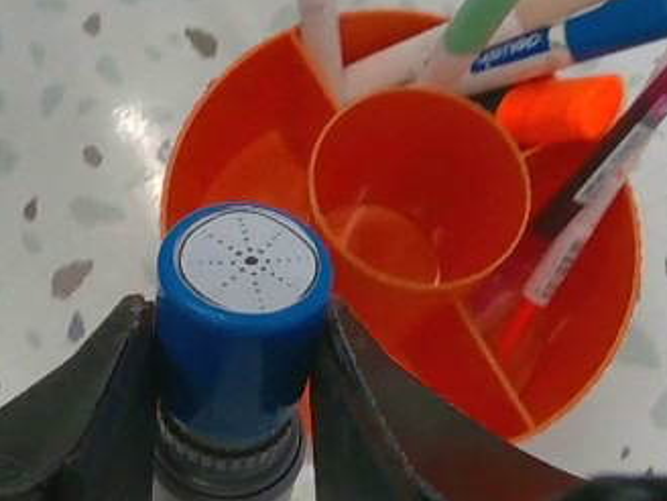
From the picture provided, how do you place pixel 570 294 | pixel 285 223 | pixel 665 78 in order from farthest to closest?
pixel 570 294 > pixel 665 78 > pixel 285 223

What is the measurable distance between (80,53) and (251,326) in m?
0.284

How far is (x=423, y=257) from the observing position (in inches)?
12.14

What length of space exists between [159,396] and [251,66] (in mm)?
188

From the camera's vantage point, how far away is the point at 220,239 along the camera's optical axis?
0.123 meters

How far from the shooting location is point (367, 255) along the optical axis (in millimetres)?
312

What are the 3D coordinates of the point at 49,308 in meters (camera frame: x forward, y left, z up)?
(0.324, 0.118, -0.024)

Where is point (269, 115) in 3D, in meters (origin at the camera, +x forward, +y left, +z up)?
(0.311, 0.025, 0.053)

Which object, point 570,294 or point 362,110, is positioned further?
point 570,294

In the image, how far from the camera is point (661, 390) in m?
0.343

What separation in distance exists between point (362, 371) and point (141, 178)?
0.847 feet

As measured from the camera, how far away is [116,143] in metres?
0.345

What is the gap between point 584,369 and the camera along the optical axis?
251 millimetres

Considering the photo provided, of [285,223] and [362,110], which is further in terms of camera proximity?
[362,110]

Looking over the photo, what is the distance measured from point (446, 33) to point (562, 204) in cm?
6.4

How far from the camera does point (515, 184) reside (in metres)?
0.236

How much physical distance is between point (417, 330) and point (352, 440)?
17.0cm

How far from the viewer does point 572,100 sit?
0.820 ft

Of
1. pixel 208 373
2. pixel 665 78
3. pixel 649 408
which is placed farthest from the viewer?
pixel 649 408

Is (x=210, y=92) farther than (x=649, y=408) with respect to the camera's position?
No

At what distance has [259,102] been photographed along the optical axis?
11.62 inches

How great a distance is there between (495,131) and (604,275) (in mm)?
63

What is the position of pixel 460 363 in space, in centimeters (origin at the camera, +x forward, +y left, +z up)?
(24.8, -3.8, -3.4)
